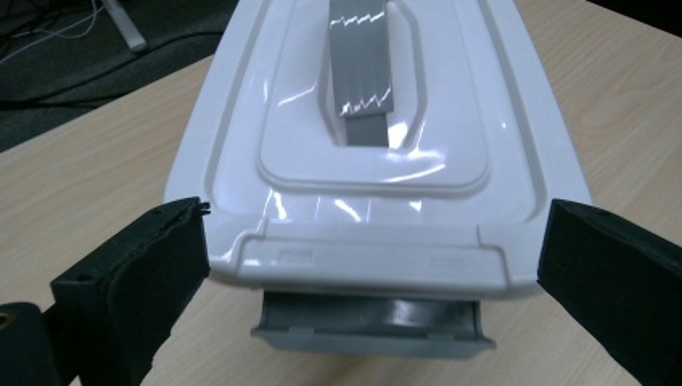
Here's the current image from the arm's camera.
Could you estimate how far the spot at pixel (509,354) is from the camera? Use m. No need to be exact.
0.22 metres
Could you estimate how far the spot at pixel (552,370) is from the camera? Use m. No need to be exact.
0.22 metres
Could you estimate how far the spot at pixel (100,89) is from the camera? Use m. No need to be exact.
1.36 metres
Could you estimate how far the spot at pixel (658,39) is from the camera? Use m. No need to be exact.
0.40 metres
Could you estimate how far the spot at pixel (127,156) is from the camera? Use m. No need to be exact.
0.32 metres
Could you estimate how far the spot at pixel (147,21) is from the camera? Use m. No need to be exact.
1.63 metres
